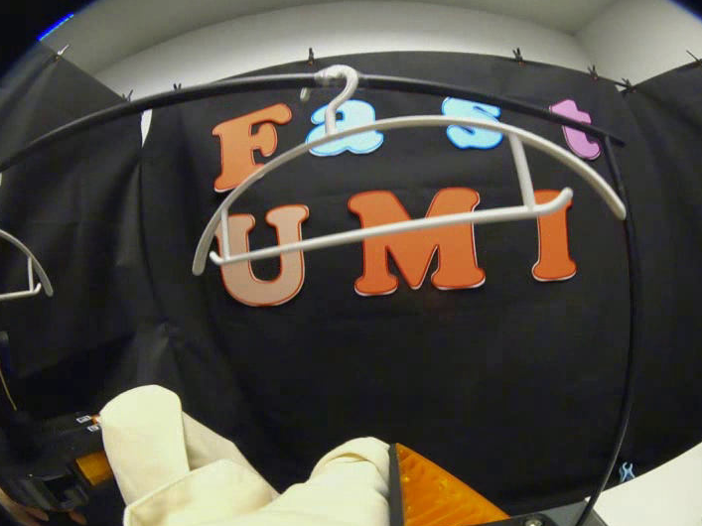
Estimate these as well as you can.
pixel (218, 275) camera range - 94 cm
pixel (462, 444) distance from lens - 75 cm
depth reading for pixel (506, 218) - 19 cm
pixel (336, 422) depth (from camera) - 83 cm
pixel (260, 408) camera depth - 88 cm
pixel (528, 307) observed depth - 79 cm
measured depth of pixel (292, 191) - 94 cm
distance from pixel (462, 444) to pixel (260, 408) - 64 cm
